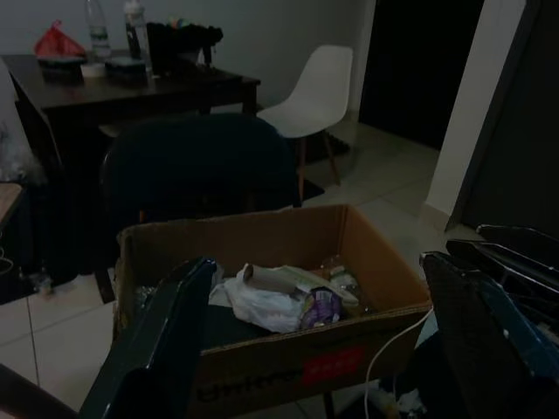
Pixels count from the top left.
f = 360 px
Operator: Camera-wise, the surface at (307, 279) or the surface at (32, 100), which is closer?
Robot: the surface at (307, 279)
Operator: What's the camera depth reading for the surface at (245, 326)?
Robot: about 0.624 m
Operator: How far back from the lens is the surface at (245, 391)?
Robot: about 0.524 m
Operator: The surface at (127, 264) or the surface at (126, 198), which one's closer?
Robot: the surface at (127, 264)
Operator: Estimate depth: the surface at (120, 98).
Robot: about 1.000 m
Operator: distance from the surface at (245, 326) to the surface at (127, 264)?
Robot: about 0.232 m
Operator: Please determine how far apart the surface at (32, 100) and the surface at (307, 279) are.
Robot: about 0.897 m
